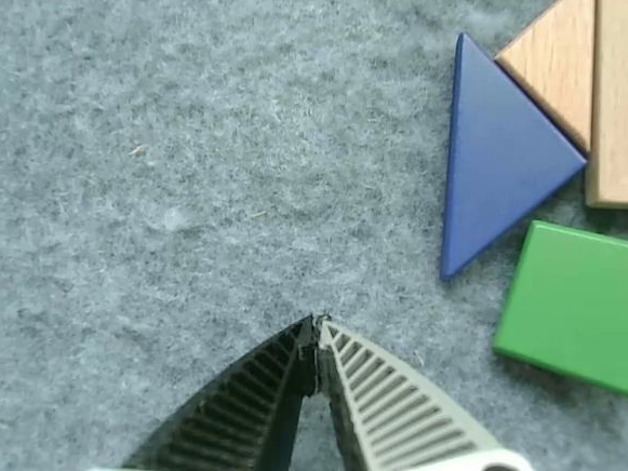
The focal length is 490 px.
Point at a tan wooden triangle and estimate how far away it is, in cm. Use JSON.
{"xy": [548, 59], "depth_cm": 12.5}
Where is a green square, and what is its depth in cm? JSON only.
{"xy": [593, 297], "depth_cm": 11.5}
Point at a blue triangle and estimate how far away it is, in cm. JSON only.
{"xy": [509, 156], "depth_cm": 12.4}
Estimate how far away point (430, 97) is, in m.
0.136
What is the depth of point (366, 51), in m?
0.138
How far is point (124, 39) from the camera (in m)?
0.145
